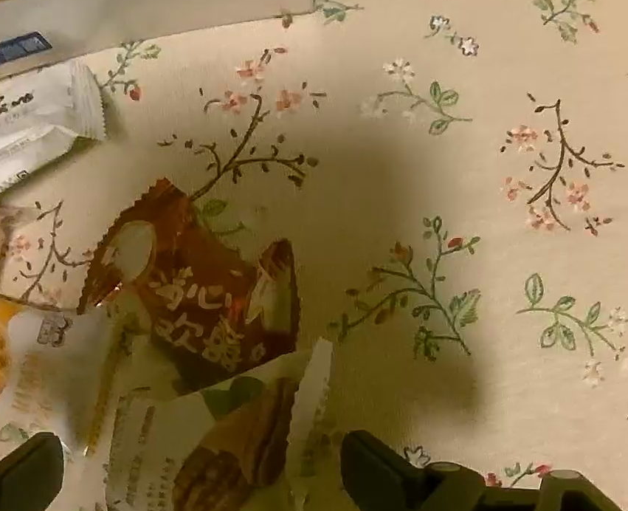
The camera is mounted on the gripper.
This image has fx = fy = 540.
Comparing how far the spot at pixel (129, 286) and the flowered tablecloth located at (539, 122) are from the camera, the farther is the flowered tablecloth located at (539, 122).
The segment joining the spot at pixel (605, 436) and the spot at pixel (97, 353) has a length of 17.8 centimeters.
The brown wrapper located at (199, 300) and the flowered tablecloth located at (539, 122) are 14.4 centimeters apart.
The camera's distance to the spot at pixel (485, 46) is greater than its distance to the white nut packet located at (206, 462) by 9.7 centimeters.
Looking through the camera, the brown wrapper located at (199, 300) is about 14.8 centimeters away.
